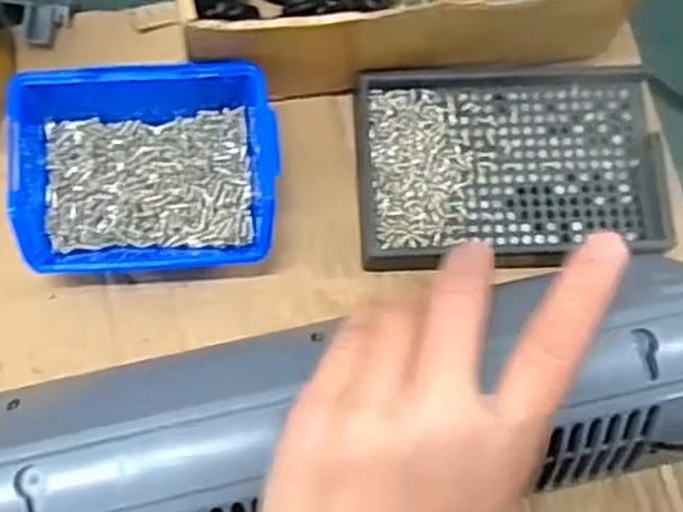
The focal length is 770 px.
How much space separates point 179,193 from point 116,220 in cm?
3.1

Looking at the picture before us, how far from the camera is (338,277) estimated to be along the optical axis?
361 mm

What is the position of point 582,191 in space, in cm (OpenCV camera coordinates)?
(11.0, -2.9, 37.3)

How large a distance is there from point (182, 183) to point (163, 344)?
0.242 feet

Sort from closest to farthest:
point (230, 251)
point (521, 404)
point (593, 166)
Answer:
point (521, 404)
point (230, 251)
point (593, 166)

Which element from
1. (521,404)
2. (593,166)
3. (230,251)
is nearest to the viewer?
(521,404)

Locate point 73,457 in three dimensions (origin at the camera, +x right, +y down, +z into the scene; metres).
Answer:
(-0.090, 0.067, 0.248)

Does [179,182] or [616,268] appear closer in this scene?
[616,268]

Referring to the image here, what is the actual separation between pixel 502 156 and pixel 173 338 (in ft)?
0.571

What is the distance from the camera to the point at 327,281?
360 mm

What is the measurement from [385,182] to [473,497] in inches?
6.71

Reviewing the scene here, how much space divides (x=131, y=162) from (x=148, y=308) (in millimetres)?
68

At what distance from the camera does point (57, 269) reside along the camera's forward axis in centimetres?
32.8

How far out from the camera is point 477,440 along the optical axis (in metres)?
0.229

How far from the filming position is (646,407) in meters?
0.284

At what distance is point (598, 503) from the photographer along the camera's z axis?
34.6 centimetres

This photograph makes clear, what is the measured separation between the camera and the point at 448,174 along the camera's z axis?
36.6 cm

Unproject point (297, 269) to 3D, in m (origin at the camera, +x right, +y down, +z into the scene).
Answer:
(-0.021, 0.006, 0.360)

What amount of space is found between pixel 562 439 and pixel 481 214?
0.118 meters

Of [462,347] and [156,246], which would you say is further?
[156,246]

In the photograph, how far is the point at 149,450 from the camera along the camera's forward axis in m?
0.253

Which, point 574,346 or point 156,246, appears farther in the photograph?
point 156,246

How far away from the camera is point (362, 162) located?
36.5 cm
